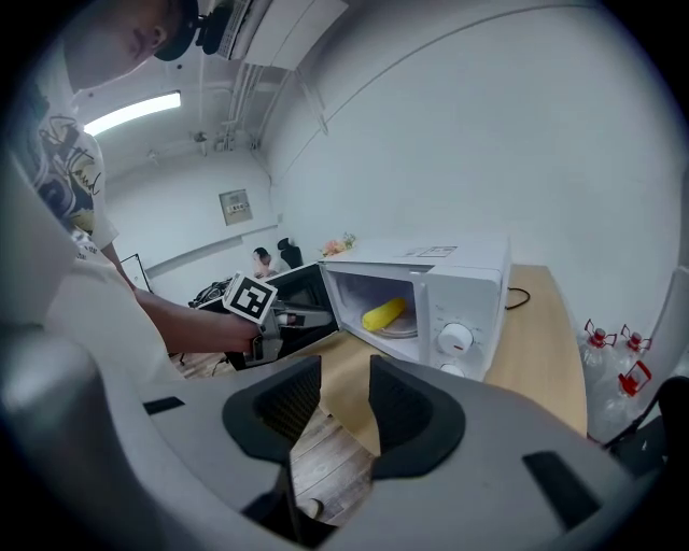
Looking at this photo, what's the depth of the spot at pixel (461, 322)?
Approximately 16.5 cm.

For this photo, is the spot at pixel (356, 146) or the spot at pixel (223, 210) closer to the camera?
the spot at pixel (356, 146)

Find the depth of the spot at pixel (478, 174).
Looks like 61.4 cm.

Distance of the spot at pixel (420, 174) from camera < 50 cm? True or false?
False.

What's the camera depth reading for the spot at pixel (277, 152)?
194.1 cm or so.

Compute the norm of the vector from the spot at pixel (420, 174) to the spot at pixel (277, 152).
216.9 cm

